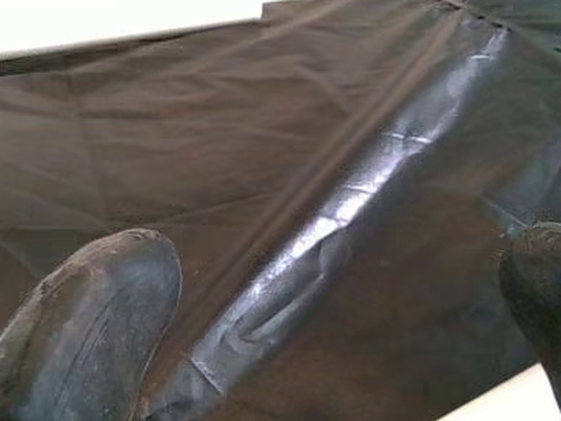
What is the true 3D distance from the point at (74, 268) to the point at (58, 392)? (in inches) Use a full sentence. -> The straight-line distance between the point at (74, 268) and the point at (58, 392) is 0.8 in.
Estimate how far from the lens the point at (307, 356) is. (in inches) Use a full sentence. -> The point at (307, 356) sits 8.6 in from the camera.
Tell me the distance between the point at (538, 324) and the point at (371, 309). (in inches) Use a full sentence. -> The estimated distance from the point at (371, 309) to the point at (538, 324) is 5.9 in.
Does the point at (371, 309) sit beyond the 20 in mark from the camera? Return a boolean. -> false
